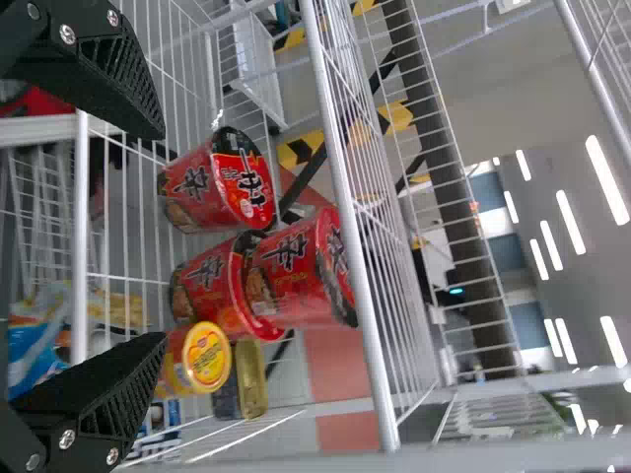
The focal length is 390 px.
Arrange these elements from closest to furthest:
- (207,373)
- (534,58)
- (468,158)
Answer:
(207,373)
(534,58)
(468,158)

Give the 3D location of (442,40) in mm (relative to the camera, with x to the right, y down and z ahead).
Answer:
(530, -841, 1673)

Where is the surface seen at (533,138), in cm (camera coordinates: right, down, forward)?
(113.0, -50.8, 203.9)

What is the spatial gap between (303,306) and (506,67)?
60.56 inches

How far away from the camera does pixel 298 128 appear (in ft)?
6.183

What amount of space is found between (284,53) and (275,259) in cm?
188.3

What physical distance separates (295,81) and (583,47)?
1.644 metres

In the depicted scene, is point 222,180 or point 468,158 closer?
point 222,180

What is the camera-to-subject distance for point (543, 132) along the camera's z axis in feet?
6.540

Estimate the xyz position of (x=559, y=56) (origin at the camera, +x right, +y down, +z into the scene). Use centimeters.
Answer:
(90.6, -67.4, 145.5)

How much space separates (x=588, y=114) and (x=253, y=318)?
6.942 feet

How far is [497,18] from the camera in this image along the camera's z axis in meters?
1.592

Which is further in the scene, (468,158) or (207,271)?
(468,158)

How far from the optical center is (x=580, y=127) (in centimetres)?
200.6

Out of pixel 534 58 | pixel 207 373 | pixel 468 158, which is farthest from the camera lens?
pixel 468 158

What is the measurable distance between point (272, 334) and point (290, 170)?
1.563m

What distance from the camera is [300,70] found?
197.0 centimetres

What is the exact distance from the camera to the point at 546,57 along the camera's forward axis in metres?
1.471

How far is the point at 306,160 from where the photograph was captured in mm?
1840

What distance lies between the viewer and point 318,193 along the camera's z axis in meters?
2.271

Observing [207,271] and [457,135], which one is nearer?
[207,271]

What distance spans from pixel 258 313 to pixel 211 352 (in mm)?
64

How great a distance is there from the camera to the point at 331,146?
0.995 ft
